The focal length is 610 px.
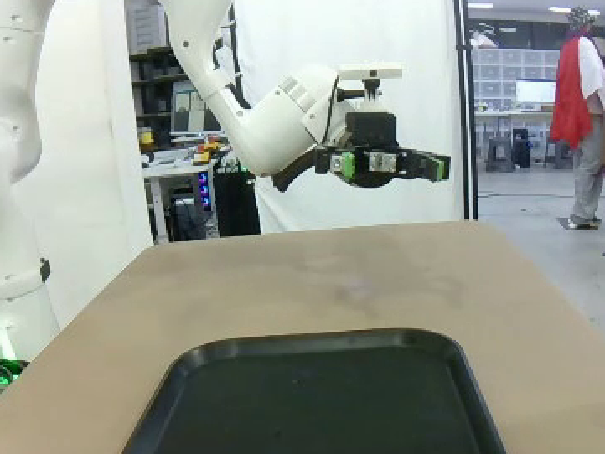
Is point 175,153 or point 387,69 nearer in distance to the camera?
point 387,69

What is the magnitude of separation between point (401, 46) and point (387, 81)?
0.15 m

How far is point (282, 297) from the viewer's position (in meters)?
0.71

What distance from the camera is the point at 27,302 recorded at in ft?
2.71

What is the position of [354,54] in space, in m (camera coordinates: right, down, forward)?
(0.196, -0.669, 2.249)

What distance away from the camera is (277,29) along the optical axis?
2232 mm

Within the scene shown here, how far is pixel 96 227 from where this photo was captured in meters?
1.87

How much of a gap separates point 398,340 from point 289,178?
0.32 m

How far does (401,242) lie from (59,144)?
1328mm

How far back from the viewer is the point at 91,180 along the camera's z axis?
1.83m

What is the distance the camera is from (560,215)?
14.931 ft

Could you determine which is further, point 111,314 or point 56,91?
point 56,91

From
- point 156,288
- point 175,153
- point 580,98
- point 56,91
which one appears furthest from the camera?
point 580,98

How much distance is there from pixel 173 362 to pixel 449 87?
6.490 ft

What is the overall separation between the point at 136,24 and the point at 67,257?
169.82 inches

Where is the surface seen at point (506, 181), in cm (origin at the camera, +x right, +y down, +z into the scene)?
(212.2, -50.6, 601.3)

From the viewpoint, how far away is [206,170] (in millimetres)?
2707

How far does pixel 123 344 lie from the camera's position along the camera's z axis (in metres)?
0.62

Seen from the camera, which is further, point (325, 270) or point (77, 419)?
point (325, 270)

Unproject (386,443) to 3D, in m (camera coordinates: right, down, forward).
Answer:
(0.060, 0.153, 0.404)

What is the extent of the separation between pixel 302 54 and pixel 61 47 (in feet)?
3.00

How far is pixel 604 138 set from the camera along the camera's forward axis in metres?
3.83

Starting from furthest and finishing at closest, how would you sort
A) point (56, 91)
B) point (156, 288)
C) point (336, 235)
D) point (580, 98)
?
point (580, 98)
point (56, 91)
point (336, 235)
point (156, 288)
